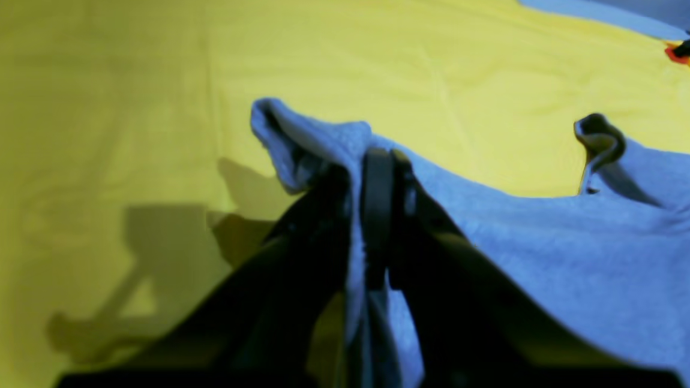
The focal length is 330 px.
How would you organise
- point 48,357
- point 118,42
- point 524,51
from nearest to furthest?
1. point 48,357
2. point 118,42
3. point 524,51

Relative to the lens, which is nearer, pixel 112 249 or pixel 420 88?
pixel 112 249

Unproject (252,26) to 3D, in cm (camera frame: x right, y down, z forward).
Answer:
(-7.9, -14.6, 29.0)

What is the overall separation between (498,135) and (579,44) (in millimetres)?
266

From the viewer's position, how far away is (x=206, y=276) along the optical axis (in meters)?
0.20

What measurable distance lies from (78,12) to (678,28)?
2.866 feet

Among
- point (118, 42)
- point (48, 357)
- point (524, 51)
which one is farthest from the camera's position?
point (524, 51)

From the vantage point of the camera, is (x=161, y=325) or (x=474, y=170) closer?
(x=161, y=325)

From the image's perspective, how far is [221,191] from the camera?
0.727 feet

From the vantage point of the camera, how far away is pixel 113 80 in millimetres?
236

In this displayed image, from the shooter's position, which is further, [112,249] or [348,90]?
[348,90]

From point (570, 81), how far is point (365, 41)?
0.923 ft

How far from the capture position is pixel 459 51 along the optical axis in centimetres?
35.6

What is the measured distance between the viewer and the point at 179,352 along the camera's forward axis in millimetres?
53

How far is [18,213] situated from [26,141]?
1.83 inches

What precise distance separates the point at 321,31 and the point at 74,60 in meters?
0.19

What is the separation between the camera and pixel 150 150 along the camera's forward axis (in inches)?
8.73

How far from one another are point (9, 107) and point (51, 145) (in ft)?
0.12

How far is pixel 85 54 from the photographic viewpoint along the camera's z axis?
239mm

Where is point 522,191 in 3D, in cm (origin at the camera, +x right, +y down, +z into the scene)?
(16.9, -0.2, 29.9)

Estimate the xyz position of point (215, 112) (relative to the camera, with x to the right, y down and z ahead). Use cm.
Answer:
(-9.4, -6.0, 24.5)

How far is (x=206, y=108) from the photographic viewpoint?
0.24m

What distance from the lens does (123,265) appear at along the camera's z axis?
19.1cm
